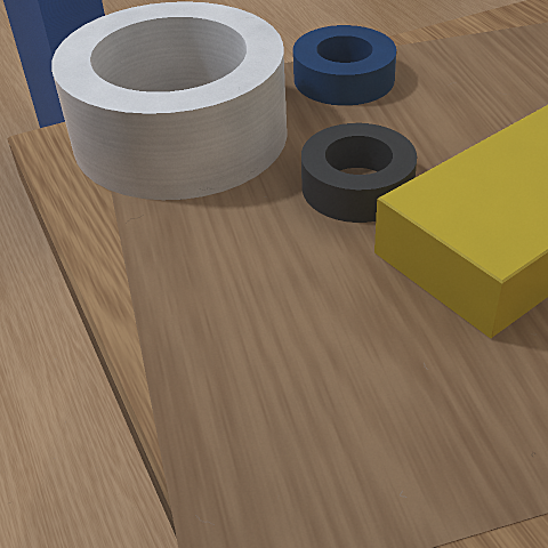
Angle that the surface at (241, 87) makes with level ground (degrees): 1
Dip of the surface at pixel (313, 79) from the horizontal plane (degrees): 90
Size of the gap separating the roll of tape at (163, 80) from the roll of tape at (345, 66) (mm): 20
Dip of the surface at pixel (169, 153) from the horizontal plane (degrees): 90
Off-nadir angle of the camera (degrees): 47
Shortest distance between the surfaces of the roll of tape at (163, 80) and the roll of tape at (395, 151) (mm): 20
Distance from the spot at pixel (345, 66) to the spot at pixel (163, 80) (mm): 101
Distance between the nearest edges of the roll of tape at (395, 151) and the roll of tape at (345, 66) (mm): 47
